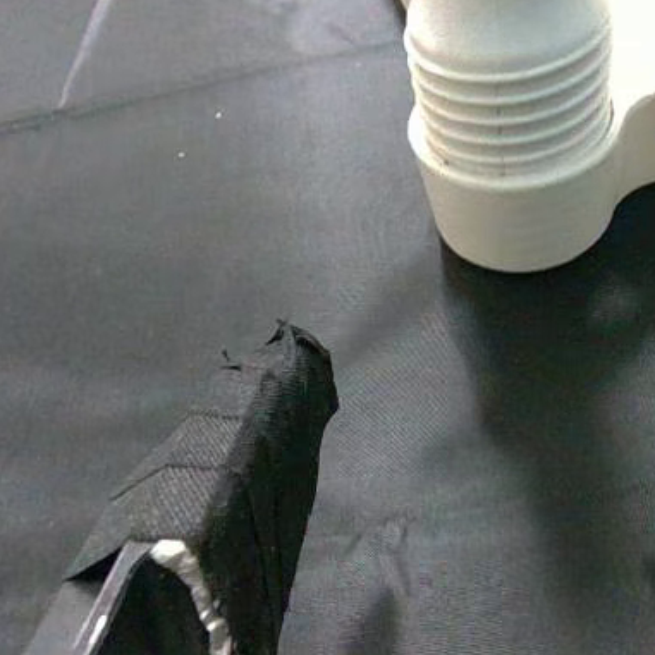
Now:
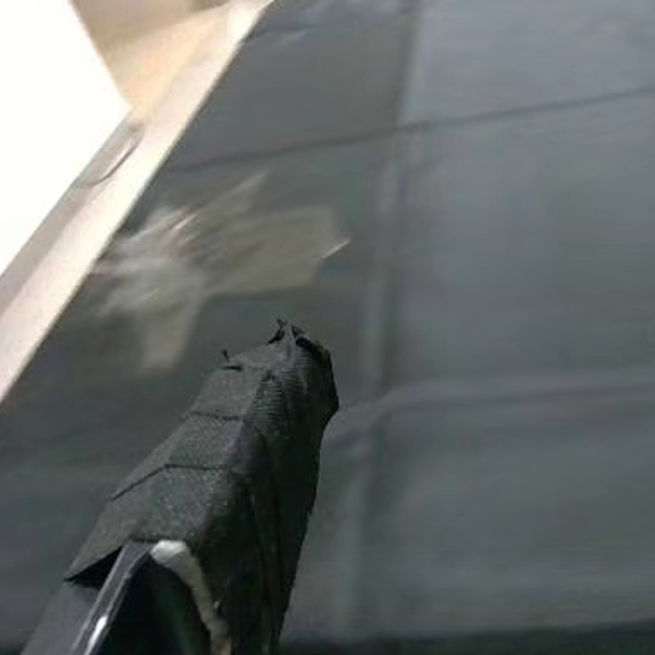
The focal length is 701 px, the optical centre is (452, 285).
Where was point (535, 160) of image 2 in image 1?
[206, 158]
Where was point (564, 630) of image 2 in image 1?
out of view
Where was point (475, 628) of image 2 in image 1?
out of view
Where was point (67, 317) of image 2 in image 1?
out of view
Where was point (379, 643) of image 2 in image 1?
out of view
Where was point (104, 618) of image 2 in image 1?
on the gripper
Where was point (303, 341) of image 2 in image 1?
on the gripper
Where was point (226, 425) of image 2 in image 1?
on the gripper
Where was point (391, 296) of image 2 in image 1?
out of view
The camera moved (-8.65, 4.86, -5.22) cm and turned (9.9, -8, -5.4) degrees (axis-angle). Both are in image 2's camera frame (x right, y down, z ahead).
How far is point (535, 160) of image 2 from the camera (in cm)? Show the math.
Match in image 1: (206, 158)
Lens distortion: small
With the camera's turn undone = (206, 158) rotated by (-9.9, 8, 5.4) degrees = (321, 266)
Parallax in x = 321 - 535 = -214 px
Pixels from centre = 321 - 452 = -131 px
Depth = (focal length · move right - pixels from centre · move ahead) / parallax = (701 · (-8.65) - (-131) · (-5.22)) / (-214) = (-6063.65 - 683.82) / (-214) = -6747.47 / (-214) = 31.5 cm
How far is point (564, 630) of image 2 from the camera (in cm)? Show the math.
Match in image 1: out of view, so can't triangulate
Depth ≈ 15.8 cm
